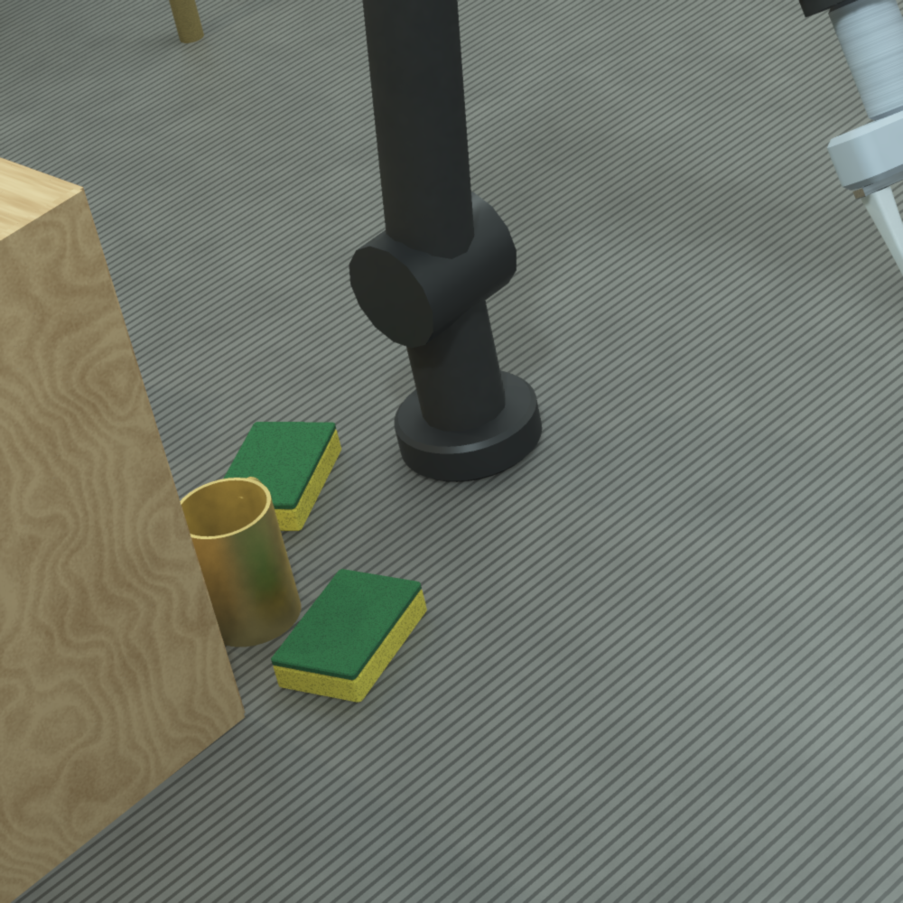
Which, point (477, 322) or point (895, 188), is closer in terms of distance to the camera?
point (477, 322)

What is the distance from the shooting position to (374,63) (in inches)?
71.32

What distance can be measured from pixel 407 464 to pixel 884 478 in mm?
386

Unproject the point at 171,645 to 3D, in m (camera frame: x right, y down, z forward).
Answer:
(-0.195, 0.135, 1.742)

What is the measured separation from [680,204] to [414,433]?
0.431 m

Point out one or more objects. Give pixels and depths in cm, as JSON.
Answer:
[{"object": "sponge", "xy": [349, 635], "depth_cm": 182.7}]

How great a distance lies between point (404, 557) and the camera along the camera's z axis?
6.361 feet

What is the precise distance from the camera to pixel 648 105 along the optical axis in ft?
8.104

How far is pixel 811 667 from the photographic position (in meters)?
1.747

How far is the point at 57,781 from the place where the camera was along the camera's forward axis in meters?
1.702

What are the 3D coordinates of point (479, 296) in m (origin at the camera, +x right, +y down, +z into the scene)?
(0.022, -0.120, 1.943)

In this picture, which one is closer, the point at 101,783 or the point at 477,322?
the point at 101,783

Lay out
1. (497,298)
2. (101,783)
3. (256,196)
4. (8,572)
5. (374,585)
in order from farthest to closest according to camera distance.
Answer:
(256,196) → (497,298) → (374,585) → (101,783) → (8,572)

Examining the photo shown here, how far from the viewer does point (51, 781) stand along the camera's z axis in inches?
66.85

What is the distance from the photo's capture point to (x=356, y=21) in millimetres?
2757

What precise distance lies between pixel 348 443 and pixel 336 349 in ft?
0.493

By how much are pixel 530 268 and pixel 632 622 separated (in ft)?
1.724

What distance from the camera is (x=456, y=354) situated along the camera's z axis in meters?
1.963
